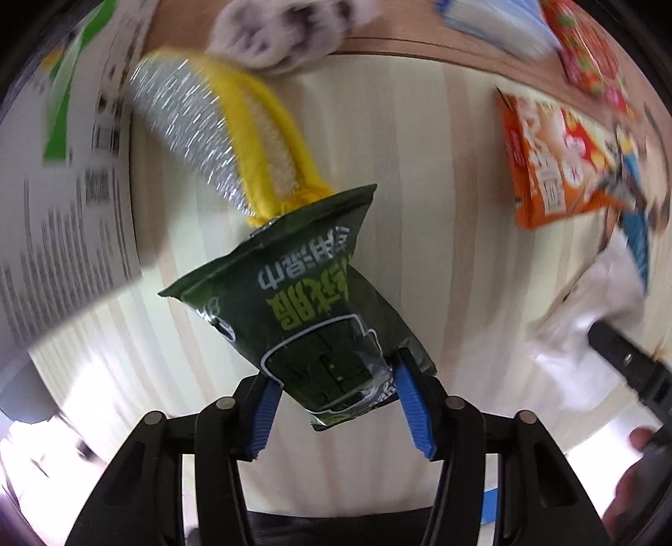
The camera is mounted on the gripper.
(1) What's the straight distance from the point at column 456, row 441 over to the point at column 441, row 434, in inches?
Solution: Around 0.3 in.
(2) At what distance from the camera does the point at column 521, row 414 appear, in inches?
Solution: Somewhere near 2.4 in.
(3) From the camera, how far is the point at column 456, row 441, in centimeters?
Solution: Somewhere near 5.4 cm.
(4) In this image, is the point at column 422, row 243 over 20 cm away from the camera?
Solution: Nope.
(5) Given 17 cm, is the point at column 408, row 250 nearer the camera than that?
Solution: Yep.
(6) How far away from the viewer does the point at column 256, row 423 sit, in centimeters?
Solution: 7.0 cm from the camera.
